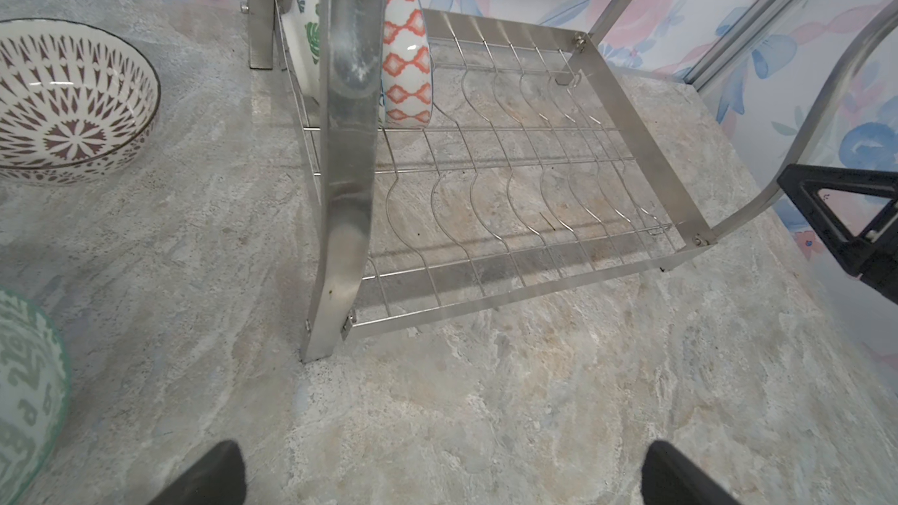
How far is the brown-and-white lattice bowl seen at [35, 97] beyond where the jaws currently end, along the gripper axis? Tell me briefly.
About 229 mm, forward only.
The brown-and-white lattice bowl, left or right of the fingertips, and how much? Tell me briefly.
276 mm to the left or so.
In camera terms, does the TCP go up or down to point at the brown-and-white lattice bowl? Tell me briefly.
Looks like up.
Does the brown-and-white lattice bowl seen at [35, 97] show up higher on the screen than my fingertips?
Yes.
